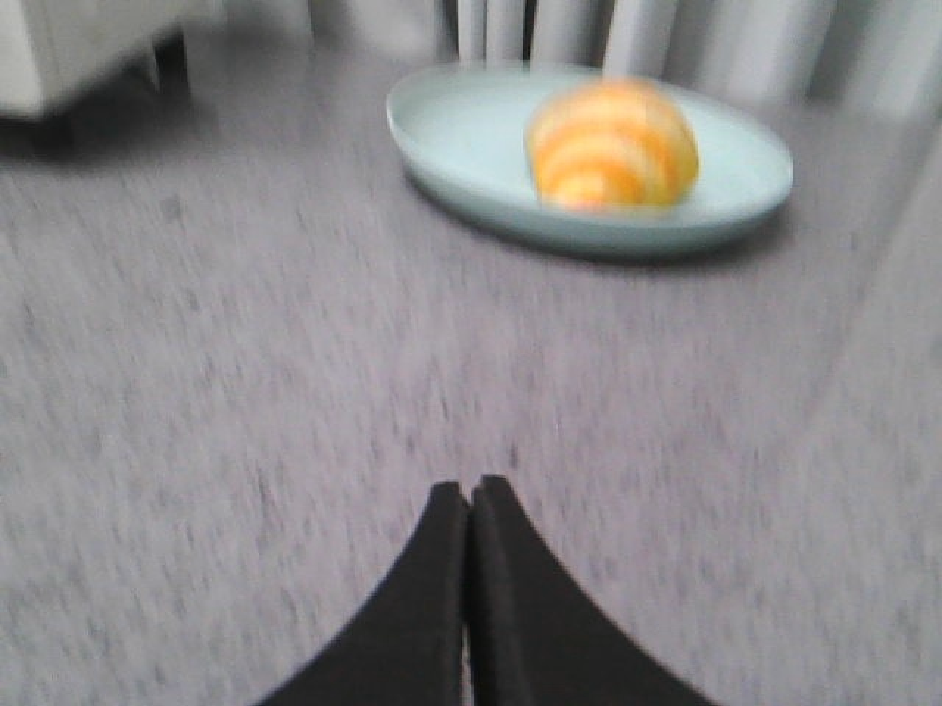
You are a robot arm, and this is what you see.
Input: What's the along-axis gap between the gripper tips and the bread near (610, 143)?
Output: approximately 23.4 cm
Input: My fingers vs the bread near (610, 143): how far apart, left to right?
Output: right: 6.2 cm
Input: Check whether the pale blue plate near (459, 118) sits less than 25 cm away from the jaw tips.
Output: no
